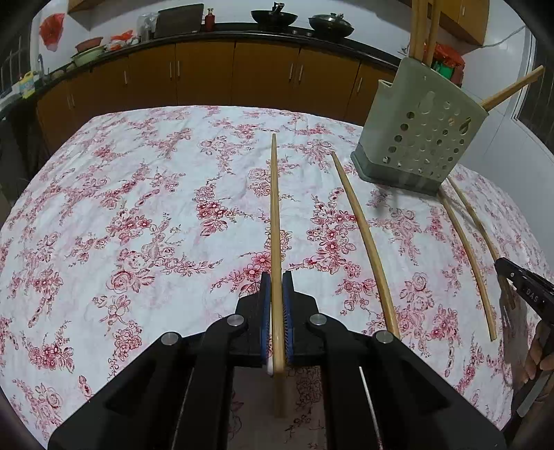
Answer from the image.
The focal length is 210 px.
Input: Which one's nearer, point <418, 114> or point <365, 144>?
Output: Point <418, 114>
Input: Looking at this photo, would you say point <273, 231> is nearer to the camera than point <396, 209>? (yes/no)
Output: Yes
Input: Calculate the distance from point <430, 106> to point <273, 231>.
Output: 19 cm
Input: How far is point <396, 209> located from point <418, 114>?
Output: 10 cm
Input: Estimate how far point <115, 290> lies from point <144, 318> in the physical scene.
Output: 3 cm
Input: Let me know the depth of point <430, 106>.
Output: 14 cm
